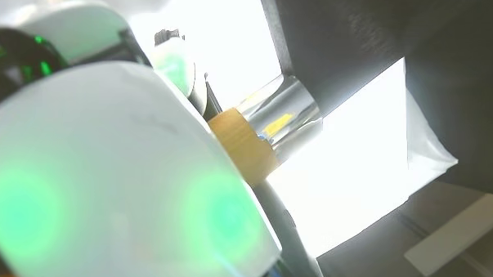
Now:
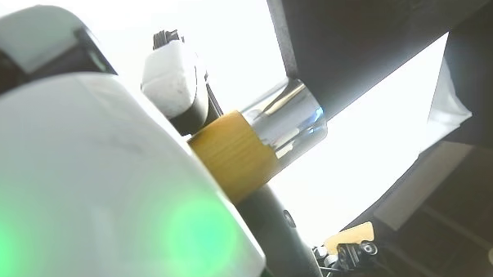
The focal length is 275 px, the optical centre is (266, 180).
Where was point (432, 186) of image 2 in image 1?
[475, 235]
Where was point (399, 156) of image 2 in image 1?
[379, 194]
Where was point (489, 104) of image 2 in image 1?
[478, 153]
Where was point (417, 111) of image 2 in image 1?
[391, 153]
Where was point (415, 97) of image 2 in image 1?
[384, 141]
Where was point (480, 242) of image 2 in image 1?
out of view
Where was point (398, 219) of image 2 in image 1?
[432, 265]
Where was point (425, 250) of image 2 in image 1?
out of view
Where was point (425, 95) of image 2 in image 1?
[397, 139]
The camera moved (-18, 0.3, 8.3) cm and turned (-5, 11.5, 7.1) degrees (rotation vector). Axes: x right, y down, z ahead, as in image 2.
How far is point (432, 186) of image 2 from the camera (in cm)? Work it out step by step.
In image 1: (475, 235)
Lens distortion: too large to triangulate
Depth by eye ≈ 212.9 cm
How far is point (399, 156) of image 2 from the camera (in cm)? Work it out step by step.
In image 1: (379, 194)
Lens distortion: small
Corrected for the turn = (379, 194) rotated by (5, -11.5, -7.1) degrees = (318, 160)
Disparity in x = 318 - 399 = -81 px
Pixels from centre = 318 - 266 = 52 px
Depth = (focal length * move right - pixels from centre * move ahead) / disparity = (275 * (-18) - 52 * 8.3) / (-81) = (-4950 - 431.6) / (-81) = -5381.6 / (-81) = 66.4 cm
